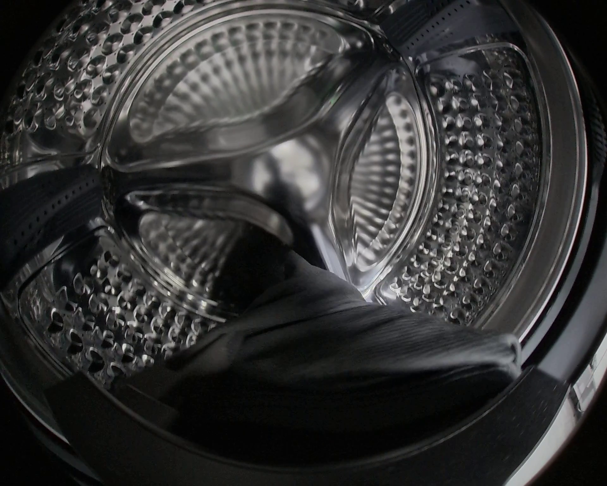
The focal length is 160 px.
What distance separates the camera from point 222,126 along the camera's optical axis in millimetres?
133

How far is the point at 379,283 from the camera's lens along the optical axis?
11.64 inches

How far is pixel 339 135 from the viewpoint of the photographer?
14.9 cm

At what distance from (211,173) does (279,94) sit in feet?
0.350

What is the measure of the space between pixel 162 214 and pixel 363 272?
0.322 meters

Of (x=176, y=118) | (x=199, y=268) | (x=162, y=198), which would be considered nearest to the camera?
(x=176, y=118)

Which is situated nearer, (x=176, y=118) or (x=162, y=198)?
(x=176, y=118)

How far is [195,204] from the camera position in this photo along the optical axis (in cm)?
16.4

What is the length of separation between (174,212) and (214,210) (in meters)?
0.057

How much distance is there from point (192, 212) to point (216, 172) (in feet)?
0.188

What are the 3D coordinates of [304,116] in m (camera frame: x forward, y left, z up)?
(0.137, -0.001, 0.123)

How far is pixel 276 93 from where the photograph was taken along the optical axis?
0.127m

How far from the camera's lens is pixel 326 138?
147 mm

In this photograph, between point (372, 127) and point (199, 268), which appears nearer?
point (372, 127)

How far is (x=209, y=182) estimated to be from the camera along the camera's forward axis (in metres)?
0.154

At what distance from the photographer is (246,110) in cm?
13.1

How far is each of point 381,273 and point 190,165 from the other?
338 mm

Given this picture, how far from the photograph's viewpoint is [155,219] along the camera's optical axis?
6.54 inches

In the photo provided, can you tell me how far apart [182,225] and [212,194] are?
2.55 inches

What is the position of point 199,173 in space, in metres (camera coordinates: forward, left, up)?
(0.149, 0.110, 0.073)

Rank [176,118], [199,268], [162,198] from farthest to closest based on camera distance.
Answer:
[199,268]
[162,198]
[176,118]

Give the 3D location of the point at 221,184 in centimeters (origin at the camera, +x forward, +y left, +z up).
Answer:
(15.7, 8.6, 6.1)

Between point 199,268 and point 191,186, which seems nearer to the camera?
point 191,186
